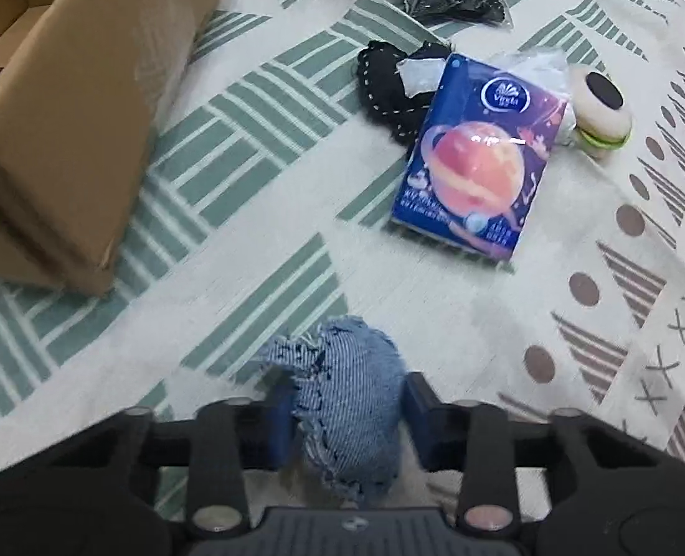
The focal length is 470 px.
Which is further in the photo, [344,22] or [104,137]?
[344,22]

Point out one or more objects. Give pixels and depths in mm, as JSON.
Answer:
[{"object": "cardboard box", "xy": [66, 45], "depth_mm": 95}]

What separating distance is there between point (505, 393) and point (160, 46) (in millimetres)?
193

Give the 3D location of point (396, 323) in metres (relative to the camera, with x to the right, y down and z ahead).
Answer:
(0.020, 0.017, 0.174)

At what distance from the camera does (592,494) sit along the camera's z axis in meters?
0.060

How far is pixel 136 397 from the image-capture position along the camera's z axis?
146mm

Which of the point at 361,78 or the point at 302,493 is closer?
the point at 302,493

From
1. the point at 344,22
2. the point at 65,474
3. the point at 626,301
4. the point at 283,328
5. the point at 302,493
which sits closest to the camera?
the point at 65,474

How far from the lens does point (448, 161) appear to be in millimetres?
166

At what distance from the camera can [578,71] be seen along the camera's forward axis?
0.199 meters

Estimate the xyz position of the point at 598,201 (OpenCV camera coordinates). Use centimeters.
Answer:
(12.6, -3.7, 20.2)

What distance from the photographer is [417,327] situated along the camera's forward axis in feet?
0.572

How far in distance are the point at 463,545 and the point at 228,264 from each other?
0.139 metres

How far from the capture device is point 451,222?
0.561ft

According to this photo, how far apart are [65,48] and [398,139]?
0.146 metres

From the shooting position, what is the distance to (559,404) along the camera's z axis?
174mm

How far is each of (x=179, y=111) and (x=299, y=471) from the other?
0.161m

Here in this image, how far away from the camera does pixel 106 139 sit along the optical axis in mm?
130
